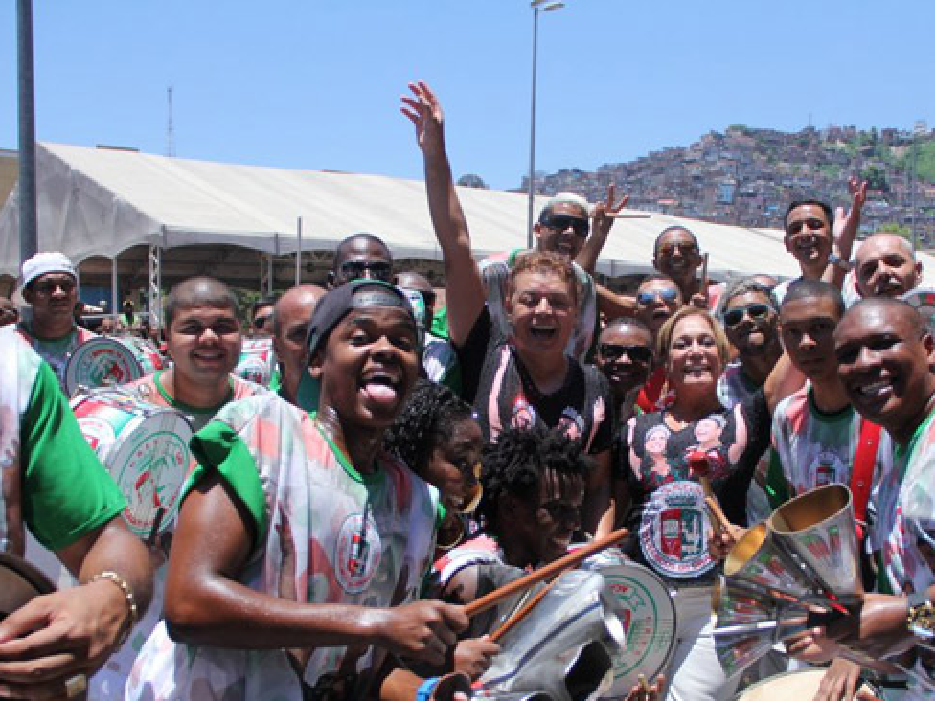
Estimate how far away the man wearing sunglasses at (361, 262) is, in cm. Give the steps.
Edge pixels: (328, 276), (394, 276)
Actual size ≈ 32.7 cm
Size in the image = 394 - 328 = 66 px
Focal length ≈ 1190 px
Distance = focal length * actual size / size in the image = 1190 * 32.7 / 66 = 589.6 cm
